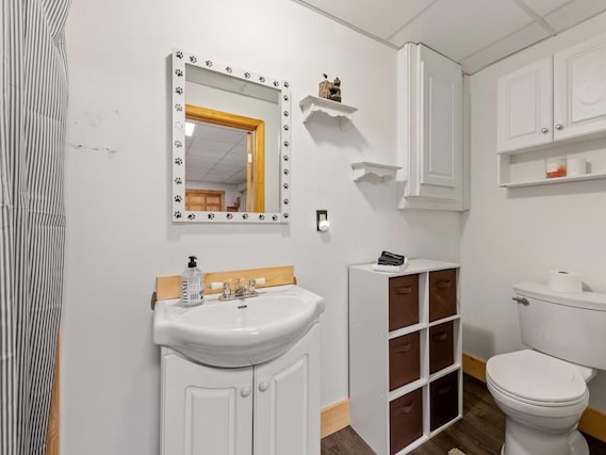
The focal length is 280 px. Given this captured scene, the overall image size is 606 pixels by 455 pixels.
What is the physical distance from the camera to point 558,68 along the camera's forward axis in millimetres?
1515

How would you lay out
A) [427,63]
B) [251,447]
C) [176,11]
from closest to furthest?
[251,447], [176,11], [427,63]

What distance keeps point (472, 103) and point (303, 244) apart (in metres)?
1.87

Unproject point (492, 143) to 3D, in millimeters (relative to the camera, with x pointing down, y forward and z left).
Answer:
(-633, 1998, -1432)

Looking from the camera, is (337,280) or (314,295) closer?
(314,295)

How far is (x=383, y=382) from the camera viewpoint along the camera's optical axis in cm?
137

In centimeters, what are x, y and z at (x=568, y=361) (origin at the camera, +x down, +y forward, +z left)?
(70, 136, -139)

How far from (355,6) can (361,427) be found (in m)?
2.33

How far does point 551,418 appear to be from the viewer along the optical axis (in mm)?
1082

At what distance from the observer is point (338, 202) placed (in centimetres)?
162

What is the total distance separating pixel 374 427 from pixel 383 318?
60 centimetres

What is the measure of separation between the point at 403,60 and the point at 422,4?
35 centimetres

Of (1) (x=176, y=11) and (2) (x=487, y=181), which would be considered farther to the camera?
(2) (x=487, y=181)

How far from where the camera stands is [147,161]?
3.81 ft

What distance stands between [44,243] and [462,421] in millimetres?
2169

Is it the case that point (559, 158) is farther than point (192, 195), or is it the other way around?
point (559, 158)

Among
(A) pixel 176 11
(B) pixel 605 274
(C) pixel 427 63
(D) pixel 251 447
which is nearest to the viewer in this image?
(D) pixel 251 447

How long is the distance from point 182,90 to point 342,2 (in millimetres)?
998

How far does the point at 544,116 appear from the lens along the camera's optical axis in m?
1.57

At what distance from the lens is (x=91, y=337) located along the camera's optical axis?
1065 millimetres

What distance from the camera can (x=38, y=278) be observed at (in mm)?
660

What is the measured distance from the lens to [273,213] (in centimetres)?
140

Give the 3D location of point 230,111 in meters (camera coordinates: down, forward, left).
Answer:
(-0.55, 1.33, 0.34)
